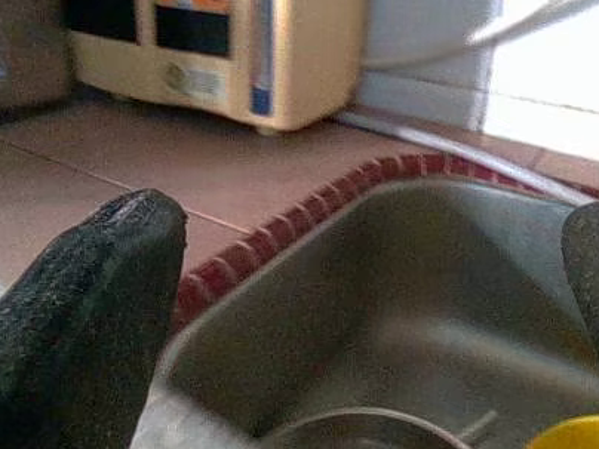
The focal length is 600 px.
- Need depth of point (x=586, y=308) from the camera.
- 9.4 cm
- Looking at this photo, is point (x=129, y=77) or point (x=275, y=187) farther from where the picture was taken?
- point (x=129, y=77)
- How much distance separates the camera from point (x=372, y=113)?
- 51.5 cm
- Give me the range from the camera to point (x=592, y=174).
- 43.5 cm
